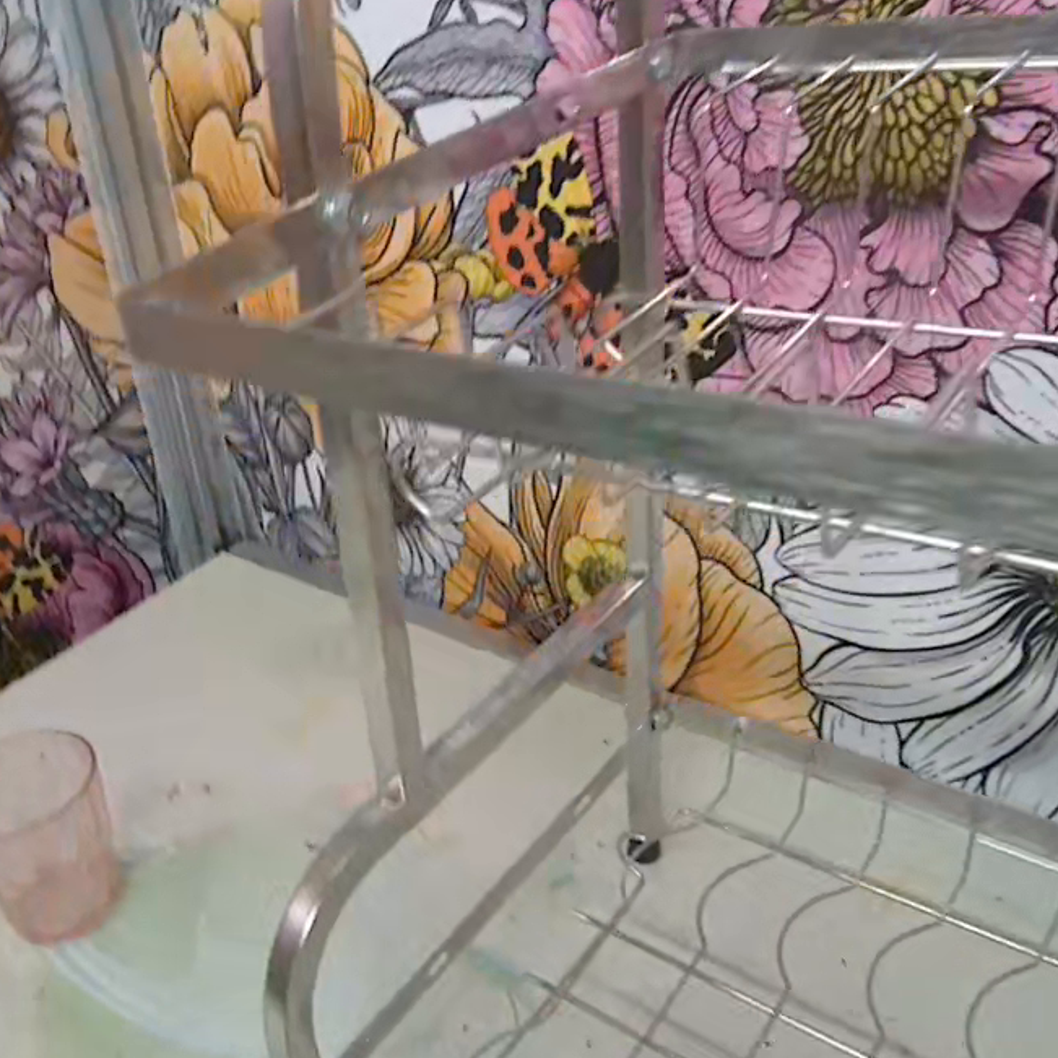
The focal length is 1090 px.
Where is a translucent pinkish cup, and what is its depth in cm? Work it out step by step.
Pixel: (33, 880)
Opposite edges: (3, 739), (70, 940)
Apparent span = sqrt((70 - 3)^2 + (940 - 739)^2) = 212 px
True span ≈ 10.0 cm
Distance = focal length * true span / apparent span = 1090 * 10.0 / 212 = 51.4 cm
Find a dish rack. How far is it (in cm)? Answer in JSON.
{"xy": [813, 1014], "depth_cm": 45.5}
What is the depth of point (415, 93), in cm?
58.9
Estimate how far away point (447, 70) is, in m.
0.57
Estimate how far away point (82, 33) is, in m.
0.69
